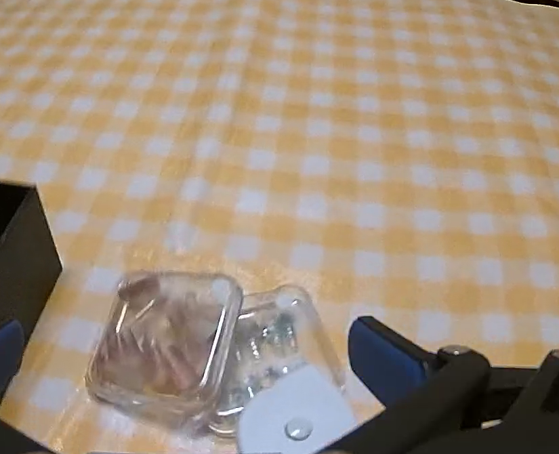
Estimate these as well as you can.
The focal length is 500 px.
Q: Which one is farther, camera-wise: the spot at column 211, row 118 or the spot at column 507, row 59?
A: spot at column 507, row 59
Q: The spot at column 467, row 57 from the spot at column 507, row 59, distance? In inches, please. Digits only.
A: 1.8
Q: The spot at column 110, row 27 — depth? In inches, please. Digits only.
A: 18.4
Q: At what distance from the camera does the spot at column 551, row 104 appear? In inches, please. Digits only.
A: 15.9
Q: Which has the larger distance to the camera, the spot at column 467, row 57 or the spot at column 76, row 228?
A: spot at column 467, row 57
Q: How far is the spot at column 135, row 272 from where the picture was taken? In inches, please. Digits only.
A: 11.4
